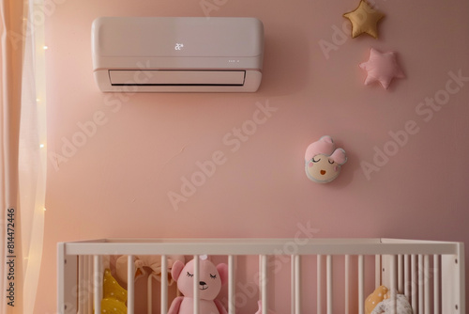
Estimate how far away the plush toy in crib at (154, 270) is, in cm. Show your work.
Opposite edges: (115, 262), (184, 262)
True size ≈ 29.7 cm
Apparent size = 184 − 115 = 69 px
Focal length ≈ 580 px
Distance from the camera = focal length × true size ÷ apparent size = 580 × 29.7 ÷ 69 = 249.7 cm
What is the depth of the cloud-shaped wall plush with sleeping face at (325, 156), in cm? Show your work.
Opposite edges: (325, 135), (325, 183)
True size ≈ 20.8 cm
Apparent size = 183 − 135 = 48 px
Distance from the camera = focal length × true size ÷ apparent size = 580 × 20.8 ÷ 48 = 251.3 cm
